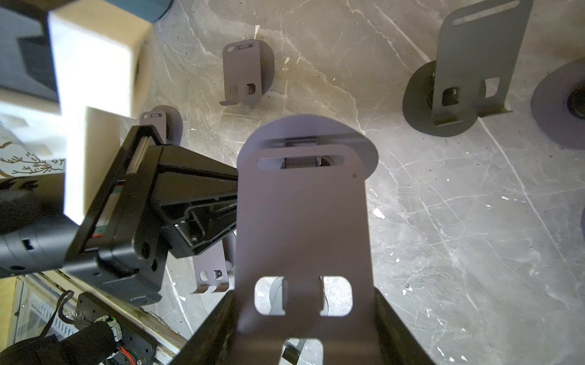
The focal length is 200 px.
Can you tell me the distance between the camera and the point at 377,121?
0.866ft

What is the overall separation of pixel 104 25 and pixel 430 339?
14.42 inches

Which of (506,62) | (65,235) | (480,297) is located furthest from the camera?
(480,297)

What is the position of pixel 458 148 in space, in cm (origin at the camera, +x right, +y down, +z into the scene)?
(18.6, -3.9, 24.1)

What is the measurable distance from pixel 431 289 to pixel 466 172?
13.6cm

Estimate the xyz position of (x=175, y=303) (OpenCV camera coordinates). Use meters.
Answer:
(-0.212, 0.192, 0.353)

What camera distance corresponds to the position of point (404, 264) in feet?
0.841

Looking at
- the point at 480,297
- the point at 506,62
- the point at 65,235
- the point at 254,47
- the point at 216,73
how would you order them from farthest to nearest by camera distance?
1. the point at 216,73
2. the point at 254,47
3. the point at 480,297
4. the point at 506,62
5. the point at 65,235

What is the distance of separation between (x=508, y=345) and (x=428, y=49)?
0.330 meters

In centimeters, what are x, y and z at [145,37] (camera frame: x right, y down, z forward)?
(-5.7, -5.1, 7.7)

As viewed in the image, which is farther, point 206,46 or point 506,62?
point 206,46

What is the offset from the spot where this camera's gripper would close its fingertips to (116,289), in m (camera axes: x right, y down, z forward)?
(-0.100, 0.003, 0.017)

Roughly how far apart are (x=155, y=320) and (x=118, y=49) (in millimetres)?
451

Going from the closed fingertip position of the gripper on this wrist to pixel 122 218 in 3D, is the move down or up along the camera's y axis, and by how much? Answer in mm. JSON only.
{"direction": "up", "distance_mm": 34}

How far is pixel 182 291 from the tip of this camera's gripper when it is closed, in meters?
0.344

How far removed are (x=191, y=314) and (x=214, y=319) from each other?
1.168ft

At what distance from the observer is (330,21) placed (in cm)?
28.0

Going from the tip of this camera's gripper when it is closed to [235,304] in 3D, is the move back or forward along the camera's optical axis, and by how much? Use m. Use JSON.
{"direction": "back", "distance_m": 0.019}

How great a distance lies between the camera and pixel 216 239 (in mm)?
153

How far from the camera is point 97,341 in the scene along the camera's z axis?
33.2cm

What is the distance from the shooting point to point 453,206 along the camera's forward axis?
0.795 feet

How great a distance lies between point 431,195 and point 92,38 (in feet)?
0.970

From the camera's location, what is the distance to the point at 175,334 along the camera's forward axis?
14.00 inches

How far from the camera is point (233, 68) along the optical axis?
295mm

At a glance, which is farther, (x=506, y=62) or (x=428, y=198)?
(x=428, y=198)

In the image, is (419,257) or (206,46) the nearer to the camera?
(419,257)

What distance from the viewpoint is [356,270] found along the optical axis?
0.082m
